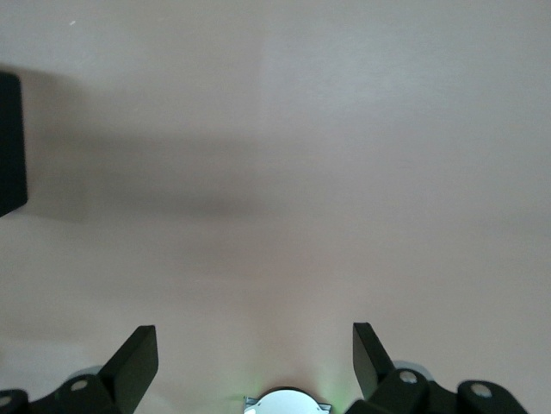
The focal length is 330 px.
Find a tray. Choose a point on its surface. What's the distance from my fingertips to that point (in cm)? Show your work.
Where the fingertips would meet: pixel (255, 329), depth ~ 16.4 cm
Tray: pixel (9, 142), depth ~ 51.4 cm
Ahead = object depth - fingertip depth = 51.4 - 16.4 = 35.0 cm
Right of the fingertips ~ -40.7 cm
Down from the fingertips ~ -16.2 cm
Straight-line distance = sqrt(ahead**2 + right**2 + down**2) = sqrt(35.0**2 + (-40.7)**2 + (-16.2)**2) = 56.1 cm
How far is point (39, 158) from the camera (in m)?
0.568
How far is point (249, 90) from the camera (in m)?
0.521
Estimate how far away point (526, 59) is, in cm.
49.1
